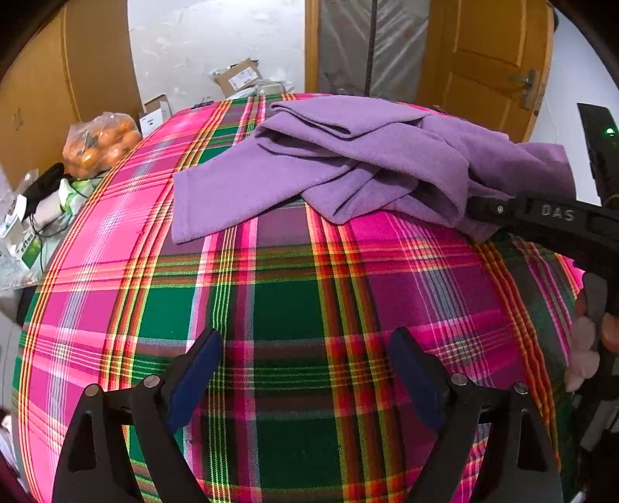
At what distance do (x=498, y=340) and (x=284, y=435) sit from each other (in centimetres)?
14.1

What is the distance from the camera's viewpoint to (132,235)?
6.61 inches

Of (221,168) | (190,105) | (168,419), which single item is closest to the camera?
(168,419)

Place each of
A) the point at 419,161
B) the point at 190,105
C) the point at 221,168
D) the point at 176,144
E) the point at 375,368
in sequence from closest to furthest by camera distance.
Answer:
the point at 375,368 → the point at 419,161 → the point at 221,168 → the point at 176,144 → the point at 190,105

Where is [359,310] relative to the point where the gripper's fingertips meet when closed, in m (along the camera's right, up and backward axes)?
(0.029, 0.010, 0.000)

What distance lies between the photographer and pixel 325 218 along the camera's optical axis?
165 millimetres

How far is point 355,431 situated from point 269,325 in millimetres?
72

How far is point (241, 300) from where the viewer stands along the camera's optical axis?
13.4 cm

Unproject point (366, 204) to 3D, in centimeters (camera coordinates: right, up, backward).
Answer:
(4.2, 4.4, -16.3)

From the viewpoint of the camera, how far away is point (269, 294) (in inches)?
5.38

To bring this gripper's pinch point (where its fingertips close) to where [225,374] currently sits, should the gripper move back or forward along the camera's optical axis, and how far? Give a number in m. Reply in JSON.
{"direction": "back", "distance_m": 0.022}

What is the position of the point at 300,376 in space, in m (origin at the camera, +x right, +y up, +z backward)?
(-0.004, -0.054, -0.109)

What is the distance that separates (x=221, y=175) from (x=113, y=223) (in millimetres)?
125

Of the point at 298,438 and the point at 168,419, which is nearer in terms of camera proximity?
the point at 168,419

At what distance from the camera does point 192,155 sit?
0.248 meters

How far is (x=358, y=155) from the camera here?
0.519ft

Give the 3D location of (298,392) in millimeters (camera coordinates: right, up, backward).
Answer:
(-4, -61, -104)

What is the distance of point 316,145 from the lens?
18.8 centimetres

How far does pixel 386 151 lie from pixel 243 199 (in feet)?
0.383

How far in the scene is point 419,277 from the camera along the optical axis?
14.4 centimetres

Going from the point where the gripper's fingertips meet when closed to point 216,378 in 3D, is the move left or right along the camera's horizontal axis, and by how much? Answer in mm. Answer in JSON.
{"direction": "left", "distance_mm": 47}

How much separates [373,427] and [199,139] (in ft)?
1.229

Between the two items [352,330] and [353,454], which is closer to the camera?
[353,454]

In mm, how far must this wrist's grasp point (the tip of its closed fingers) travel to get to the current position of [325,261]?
45

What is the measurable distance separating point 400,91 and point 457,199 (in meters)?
1.729

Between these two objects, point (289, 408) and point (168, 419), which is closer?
point (168, 419)

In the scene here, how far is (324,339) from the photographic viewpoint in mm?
121
